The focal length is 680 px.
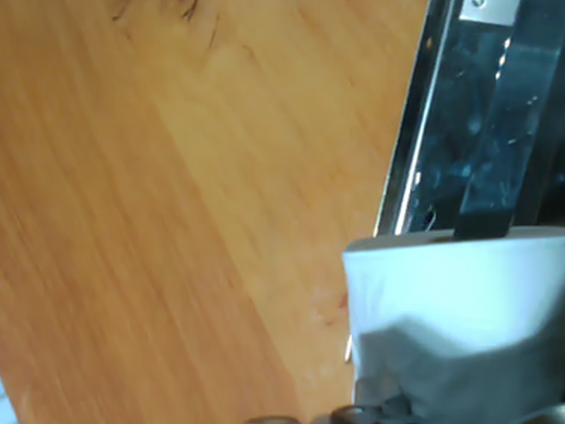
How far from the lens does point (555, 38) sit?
18.5 centimetres

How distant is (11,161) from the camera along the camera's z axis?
40.9 centimetres

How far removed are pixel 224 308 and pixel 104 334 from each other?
0.246 feet

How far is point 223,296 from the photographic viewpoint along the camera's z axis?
35.4 centimetres

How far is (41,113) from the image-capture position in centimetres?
40.1

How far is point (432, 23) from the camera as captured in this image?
0.996 ft

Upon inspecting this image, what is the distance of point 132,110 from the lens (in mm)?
376

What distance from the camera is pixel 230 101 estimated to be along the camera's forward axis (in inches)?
13.85

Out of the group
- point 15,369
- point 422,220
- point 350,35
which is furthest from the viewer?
point 15,369

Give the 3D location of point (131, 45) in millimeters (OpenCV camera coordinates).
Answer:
(-79, -87, 376)

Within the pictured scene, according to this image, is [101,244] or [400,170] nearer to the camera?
[400,170]

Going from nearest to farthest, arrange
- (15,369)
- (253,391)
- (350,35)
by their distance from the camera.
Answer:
(350,35), (253,391), (15,369)

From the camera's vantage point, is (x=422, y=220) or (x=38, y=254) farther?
(x=38, y=254)

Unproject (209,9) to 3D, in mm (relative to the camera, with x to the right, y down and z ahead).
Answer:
(-36, -102, 356)

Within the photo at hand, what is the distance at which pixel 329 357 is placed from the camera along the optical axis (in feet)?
1.08

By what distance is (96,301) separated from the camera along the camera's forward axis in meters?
0.39

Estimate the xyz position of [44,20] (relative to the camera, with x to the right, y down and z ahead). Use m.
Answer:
(-0.130, -0.105, 0.399)

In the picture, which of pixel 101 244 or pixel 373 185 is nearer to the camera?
pixel 373 185

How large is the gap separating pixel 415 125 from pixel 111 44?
0.17 m

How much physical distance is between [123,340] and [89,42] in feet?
0.53

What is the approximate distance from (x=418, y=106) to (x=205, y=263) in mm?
136

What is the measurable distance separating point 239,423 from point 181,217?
0.11 meters

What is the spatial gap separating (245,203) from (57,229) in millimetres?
117
